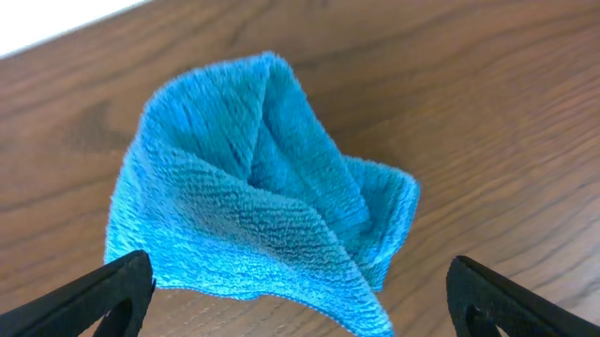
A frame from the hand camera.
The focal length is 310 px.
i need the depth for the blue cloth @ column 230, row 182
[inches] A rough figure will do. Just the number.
5

